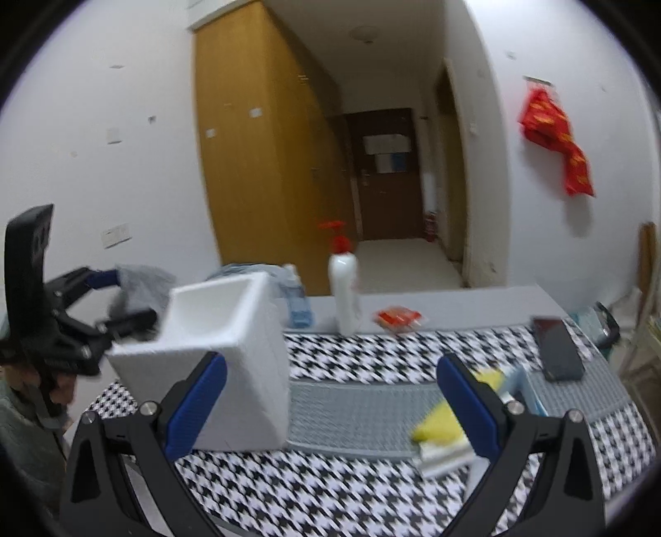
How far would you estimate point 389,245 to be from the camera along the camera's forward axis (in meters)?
3.65

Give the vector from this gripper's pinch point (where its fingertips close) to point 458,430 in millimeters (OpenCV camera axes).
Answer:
(121, 106, 61)

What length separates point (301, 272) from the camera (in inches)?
66.85

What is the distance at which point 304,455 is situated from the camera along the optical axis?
239mm

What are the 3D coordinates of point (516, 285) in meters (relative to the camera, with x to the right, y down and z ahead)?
(1.067, 0.022, 1.174)

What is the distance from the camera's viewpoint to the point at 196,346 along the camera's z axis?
186 mm

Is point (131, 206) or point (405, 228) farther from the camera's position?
point (405, 228)

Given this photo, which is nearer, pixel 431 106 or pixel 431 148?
pixel 431 106

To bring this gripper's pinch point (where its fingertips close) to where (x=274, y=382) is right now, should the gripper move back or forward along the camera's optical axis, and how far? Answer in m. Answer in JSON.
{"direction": "forward", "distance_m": 0.131}

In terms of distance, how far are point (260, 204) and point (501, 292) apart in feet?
4.54

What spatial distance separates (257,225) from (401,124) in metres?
2.96

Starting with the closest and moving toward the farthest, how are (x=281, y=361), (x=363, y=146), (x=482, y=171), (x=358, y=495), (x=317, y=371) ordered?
(x=358, y=495) → (x=281, y=361) → (x=317, y=371) → (x=482, y=171) → (x=363, y=146)

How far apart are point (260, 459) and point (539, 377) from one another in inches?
15.49

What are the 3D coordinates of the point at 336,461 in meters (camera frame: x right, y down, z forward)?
(0.006, 0.198, 0.228)

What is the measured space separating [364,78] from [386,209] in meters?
2.17

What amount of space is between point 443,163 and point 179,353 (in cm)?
301.6

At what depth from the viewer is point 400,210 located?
3696 mm

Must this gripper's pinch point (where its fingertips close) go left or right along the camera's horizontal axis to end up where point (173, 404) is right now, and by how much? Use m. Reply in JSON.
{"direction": "left", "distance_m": 0.056}

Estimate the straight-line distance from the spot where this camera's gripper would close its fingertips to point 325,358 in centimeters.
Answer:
29.2

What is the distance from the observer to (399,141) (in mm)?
3269

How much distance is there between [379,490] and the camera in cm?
18.6

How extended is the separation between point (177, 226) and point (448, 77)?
245.1 cm

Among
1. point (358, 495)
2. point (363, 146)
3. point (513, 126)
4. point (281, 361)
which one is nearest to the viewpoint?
point (358, 495)

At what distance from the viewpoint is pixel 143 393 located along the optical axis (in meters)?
0.20

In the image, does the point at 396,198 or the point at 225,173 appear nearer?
the point at 225,173

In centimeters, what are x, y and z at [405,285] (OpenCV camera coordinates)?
(71.0, 3.7, 236.5)

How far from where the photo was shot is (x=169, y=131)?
3.701 feet
